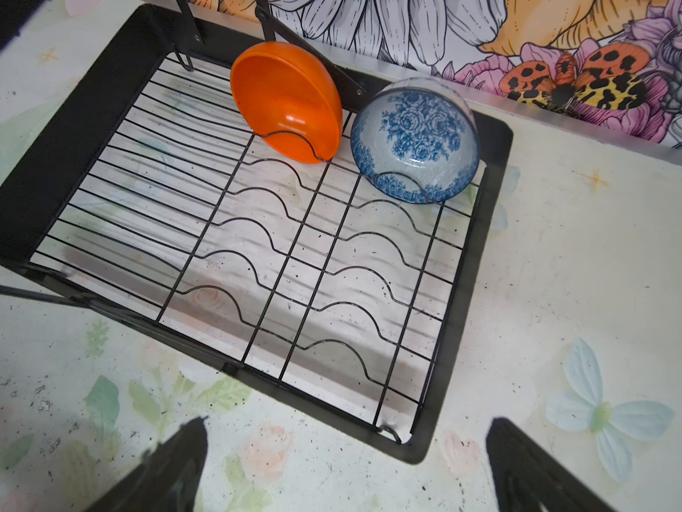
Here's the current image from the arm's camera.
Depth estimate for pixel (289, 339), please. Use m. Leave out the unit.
0.277
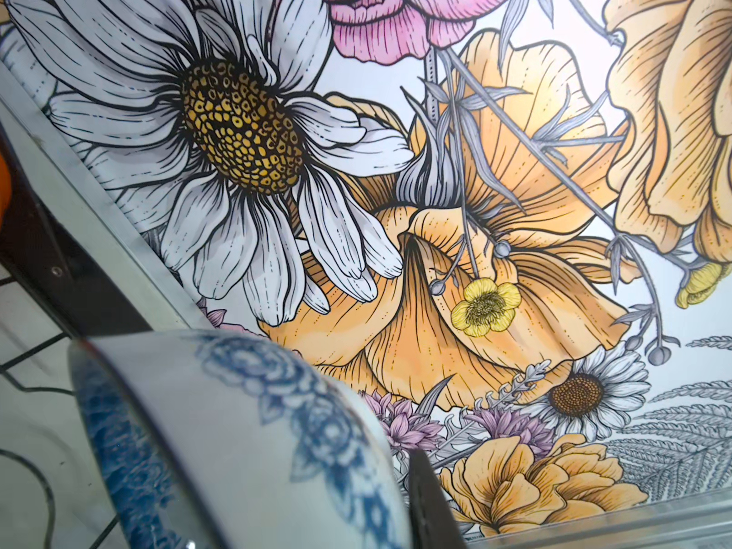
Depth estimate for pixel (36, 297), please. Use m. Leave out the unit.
0.181
